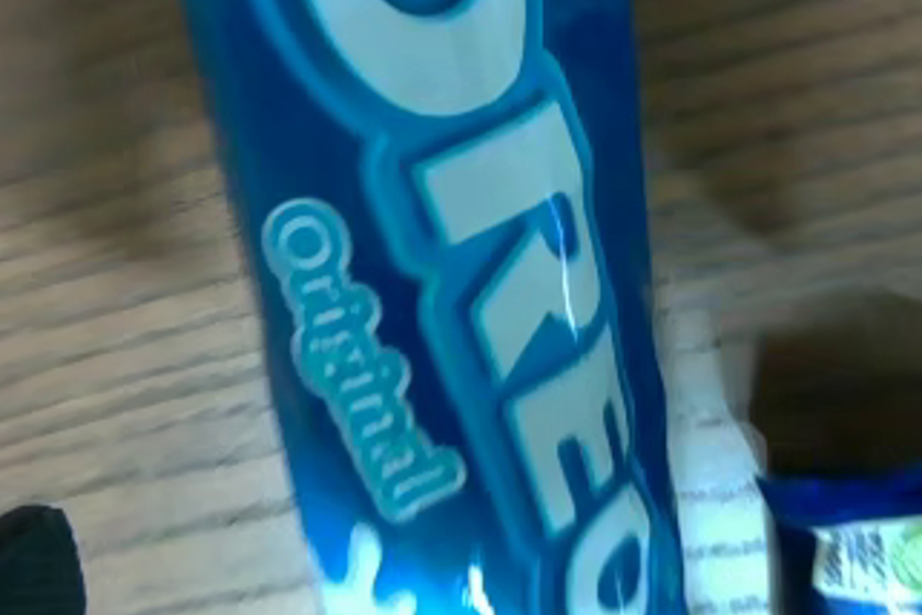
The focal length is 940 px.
In the plane normal to the approach direction, the tool must move to align with the small blue packet at <868, 602> by 5.0cm to the right and 2.6cm down.
Along the camera's viewing axis, the blue Oreo packet at <432, 202> is 8.2cm out.
The gripper's vertical error to the blue Oreo packet at <432, 202>, expressed in its own frame, is 3.8cm up.
The side offset from the fingertips to the blue Oreo packet at <432, 202> works out to 0.5cm to the left.
Looking down the gripper's axis, the fingertips are behind the small blue packet at <868, 602> by 1.7cm.
